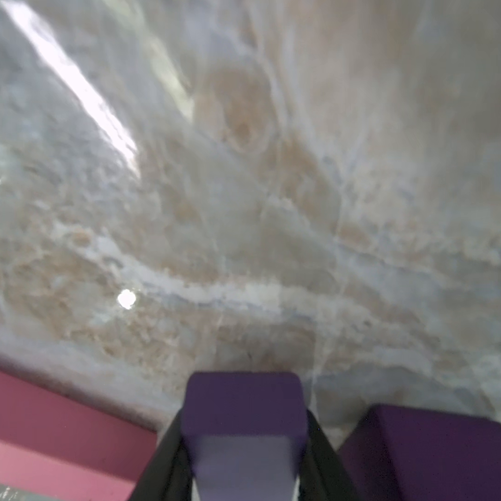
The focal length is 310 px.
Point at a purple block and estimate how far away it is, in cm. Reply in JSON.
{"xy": [245, 423], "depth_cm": 7.2}
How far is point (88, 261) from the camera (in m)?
0.064
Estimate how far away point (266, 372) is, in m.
0.081
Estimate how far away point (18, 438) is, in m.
0.079
